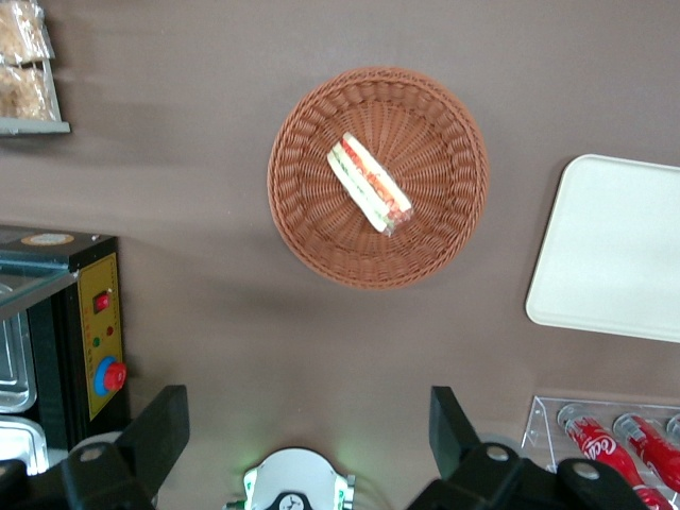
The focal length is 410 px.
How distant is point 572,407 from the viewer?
0.699 meters

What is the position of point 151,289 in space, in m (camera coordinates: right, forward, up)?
(-0.304, 0.652, -0.046)

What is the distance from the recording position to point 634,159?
1.933 ft

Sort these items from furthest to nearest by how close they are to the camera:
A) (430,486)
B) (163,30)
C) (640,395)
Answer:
(640,395)
(163,30)
(430,486)

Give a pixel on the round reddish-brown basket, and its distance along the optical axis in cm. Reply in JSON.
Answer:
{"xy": [308, 213], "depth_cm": 60.2}

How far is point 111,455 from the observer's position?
106mm

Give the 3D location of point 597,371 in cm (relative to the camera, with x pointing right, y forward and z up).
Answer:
(42.8, 68.7, -18.6)

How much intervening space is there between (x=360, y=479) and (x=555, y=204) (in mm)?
582

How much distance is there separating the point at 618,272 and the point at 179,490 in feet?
2.801

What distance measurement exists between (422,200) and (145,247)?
426mm

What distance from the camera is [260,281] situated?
64.6 cm

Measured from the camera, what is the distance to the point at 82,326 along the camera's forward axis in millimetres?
546

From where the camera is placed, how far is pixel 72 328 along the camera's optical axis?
0.526 m

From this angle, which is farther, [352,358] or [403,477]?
[403,477]

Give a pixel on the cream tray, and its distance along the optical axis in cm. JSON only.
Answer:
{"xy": [616, 255], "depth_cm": 62.9}

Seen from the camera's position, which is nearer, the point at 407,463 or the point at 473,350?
the point at 473,350

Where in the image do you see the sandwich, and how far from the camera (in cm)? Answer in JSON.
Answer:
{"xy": [369, 183], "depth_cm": 51.2}

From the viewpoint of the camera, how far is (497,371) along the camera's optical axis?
0.689 metres

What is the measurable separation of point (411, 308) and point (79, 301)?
0.472m

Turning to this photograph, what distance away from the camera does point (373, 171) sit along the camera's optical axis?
51.4 cm
